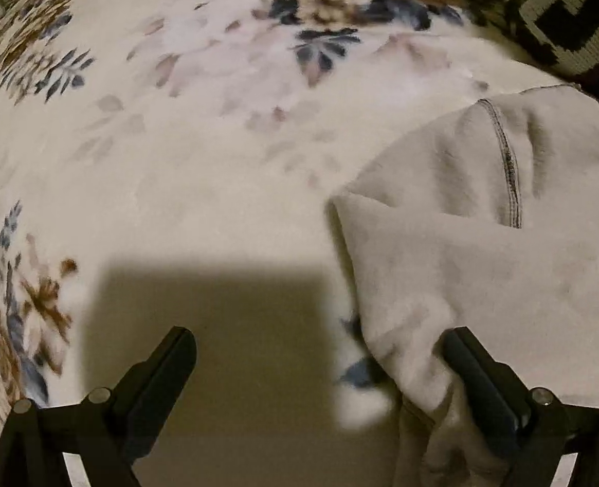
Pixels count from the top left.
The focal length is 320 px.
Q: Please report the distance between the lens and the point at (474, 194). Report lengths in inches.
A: 4.2 inches.
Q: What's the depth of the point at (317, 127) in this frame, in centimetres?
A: 13.3 centimetres.
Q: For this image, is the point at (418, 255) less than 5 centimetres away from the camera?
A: No.
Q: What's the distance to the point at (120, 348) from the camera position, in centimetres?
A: 11.8 centimetres.
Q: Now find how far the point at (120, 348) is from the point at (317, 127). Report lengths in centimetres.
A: 13.3 centimetres.
